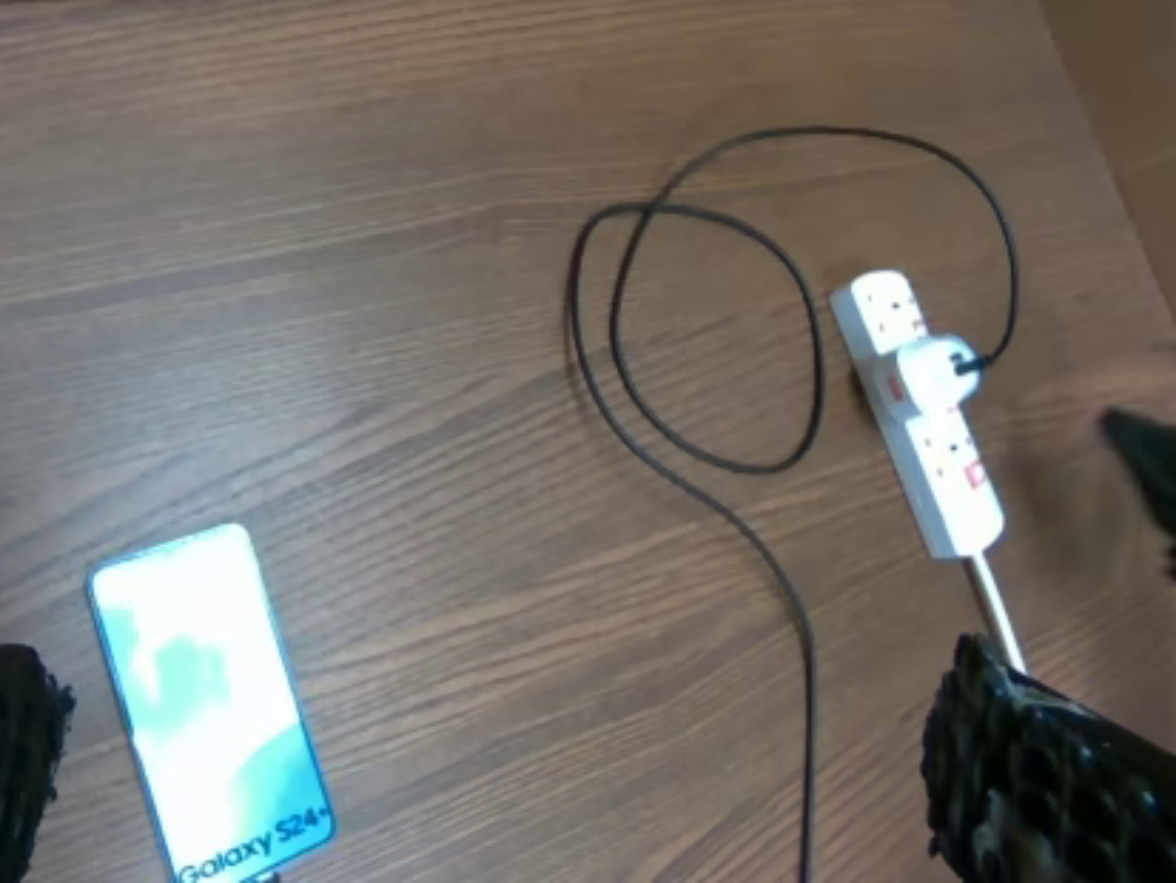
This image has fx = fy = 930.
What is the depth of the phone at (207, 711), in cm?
41.0
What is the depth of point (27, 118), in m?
0.478
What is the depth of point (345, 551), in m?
0.489
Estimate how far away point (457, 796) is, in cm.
48.1
